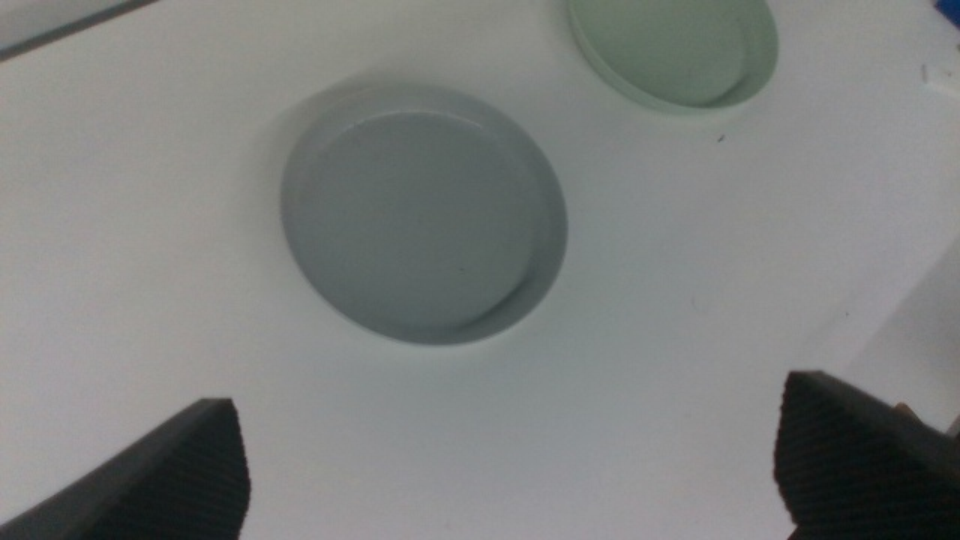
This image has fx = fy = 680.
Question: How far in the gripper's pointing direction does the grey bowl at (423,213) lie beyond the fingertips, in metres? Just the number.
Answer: 0.332

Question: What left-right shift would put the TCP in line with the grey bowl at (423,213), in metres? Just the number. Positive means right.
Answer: -0.041

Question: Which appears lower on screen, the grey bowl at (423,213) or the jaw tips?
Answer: the jaw tips

